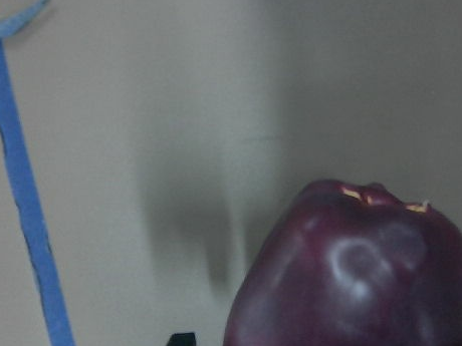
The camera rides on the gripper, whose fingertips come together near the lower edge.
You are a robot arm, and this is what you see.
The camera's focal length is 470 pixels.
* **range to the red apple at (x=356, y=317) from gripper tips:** 3 centimeters.
